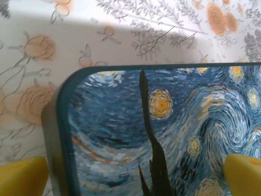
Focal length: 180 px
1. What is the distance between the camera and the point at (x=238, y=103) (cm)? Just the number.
10.8
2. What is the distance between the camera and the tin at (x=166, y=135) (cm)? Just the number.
7.4
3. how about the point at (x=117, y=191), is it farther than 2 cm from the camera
yes
